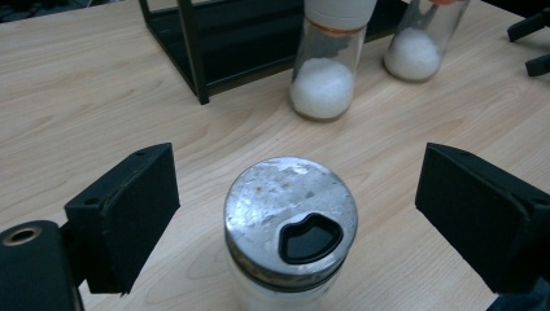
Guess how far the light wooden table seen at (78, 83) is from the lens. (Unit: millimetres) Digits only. 313
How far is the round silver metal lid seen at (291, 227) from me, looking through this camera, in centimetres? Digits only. 10.2
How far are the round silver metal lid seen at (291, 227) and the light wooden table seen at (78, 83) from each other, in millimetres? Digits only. 327
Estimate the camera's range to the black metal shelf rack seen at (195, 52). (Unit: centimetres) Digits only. 25.0
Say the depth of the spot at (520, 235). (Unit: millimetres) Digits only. 63
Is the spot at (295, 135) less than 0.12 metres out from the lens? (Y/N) N.
